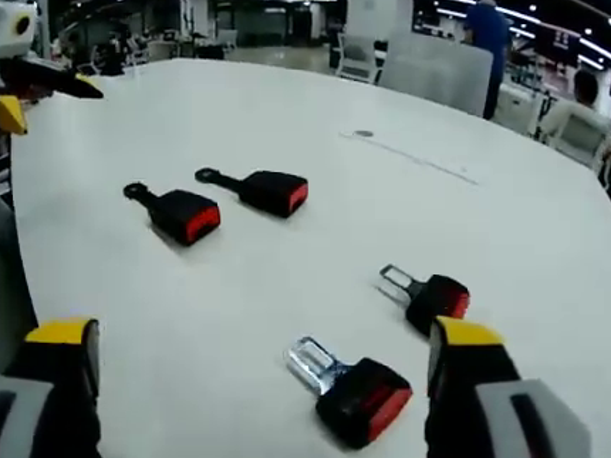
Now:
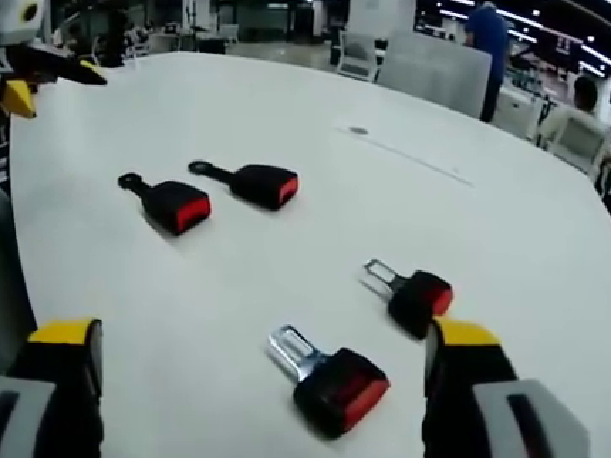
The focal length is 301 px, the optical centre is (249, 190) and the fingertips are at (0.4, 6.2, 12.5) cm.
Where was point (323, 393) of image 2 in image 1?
[345, 404]
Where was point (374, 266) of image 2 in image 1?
[389, 272]
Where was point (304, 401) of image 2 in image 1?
[327, 414]
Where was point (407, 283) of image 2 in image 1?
[424, 288]
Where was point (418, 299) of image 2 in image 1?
[435, 303]
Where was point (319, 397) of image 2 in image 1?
[341, 408]
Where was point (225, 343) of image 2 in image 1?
[240, 356]
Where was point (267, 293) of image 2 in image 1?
[282, 303]
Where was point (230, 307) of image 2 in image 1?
[244, 319]
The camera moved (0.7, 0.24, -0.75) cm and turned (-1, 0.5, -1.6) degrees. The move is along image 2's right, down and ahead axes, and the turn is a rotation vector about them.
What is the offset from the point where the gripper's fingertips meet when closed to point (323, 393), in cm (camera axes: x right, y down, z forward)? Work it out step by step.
Match in image 1: (345, 404)
Lens distortion: too large to triangulate
Estimated depth ≈ 14.1 cm
Right of the camera ≈ 4.3 cm
Down from the camera ≈ 11.7 cm
Offset = (right, down, depth) − fingertips = (4.3, 11.7, 14.1) − (0.4, 6.2, 12.5) = (3.9, 5.5, 1.6) cm
If I closed now, would that point be between the fingertips? no
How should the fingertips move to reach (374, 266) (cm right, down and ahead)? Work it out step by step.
Match in image 1: (389, 272)
Lens distortion: too large to triangulate
Estimated depth ≈ 25.5 cm
Right of the camera ≈ 11.6 cm
Down from the camera ≈ 7.0 cm
Offset = (right, down, depth) − fingertips = (11.6, 7.0, 25.5) − (0.4, 6.2, 12.5) = (11.2, 0.8, 13.0) cm
If I closed now, would that point be between the fingertips? no
